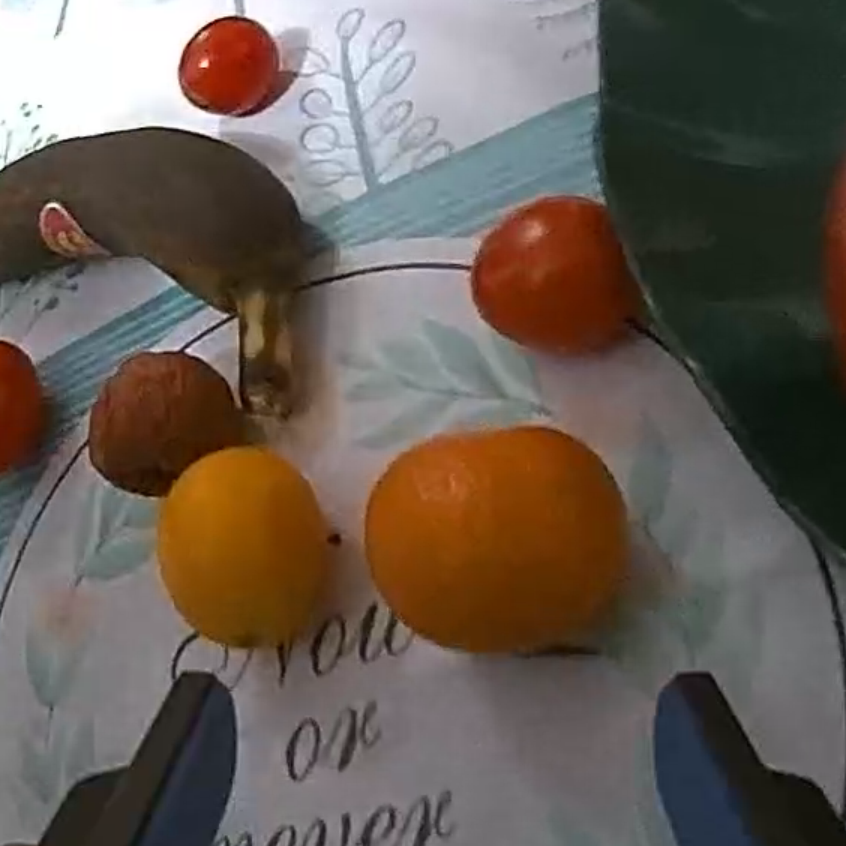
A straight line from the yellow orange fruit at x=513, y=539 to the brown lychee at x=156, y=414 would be 3.4 inches long.
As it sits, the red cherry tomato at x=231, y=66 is 0.9 inches tall.
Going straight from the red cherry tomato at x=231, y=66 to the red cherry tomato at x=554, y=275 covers 4.9 inches.
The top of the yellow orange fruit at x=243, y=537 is 1.1 inches above the tabletop.
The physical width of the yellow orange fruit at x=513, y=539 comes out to 1.5 inches.
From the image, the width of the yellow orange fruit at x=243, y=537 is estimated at 1.2 inches.
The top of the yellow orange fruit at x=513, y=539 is 1.4 inches above the tabletop.
